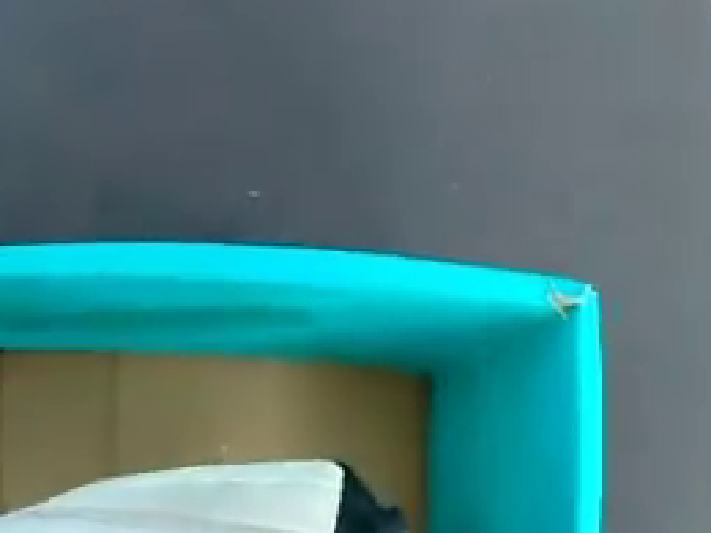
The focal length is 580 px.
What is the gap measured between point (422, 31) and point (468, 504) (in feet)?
0.85

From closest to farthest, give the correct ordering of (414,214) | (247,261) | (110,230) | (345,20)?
(247,261) → (110,230) → (414,214) → (345,20)

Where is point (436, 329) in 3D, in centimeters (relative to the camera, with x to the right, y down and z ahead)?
(2.4, 1.9, 17.5)

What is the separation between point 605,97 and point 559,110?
0.04 m

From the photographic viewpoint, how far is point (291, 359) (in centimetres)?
25.9

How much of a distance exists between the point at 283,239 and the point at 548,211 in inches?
5.55

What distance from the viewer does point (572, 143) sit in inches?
12.51

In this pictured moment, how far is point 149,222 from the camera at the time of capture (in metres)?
0.27

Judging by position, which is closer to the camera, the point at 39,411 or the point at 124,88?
the point at 39,411

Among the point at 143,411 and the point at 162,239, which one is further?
the point at 162,239

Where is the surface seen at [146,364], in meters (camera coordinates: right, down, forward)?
(-0.095, 0.040, 0.249)

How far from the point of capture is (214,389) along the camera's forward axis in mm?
251

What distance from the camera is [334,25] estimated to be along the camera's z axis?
0.31m

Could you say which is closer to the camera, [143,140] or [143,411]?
[143,411]

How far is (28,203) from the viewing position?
26.4 centimetres

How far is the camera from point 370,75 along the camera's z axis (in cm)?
30.7

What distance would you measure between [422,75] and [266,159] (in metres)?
0.10

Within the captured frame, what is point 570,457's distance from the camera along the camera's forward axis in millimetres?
133

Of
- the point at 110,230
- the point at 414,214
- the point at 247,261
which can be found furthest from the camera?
the point at 414,214

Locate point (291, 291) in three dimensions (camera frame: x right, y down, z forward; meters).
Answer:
(-0.015, 0.006, 0.139)

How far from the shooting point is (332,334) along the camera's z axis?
7.77 inches

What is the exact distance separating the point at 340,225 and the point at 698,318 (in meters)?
0.22

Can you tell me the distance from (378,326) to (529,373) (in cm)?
4.8
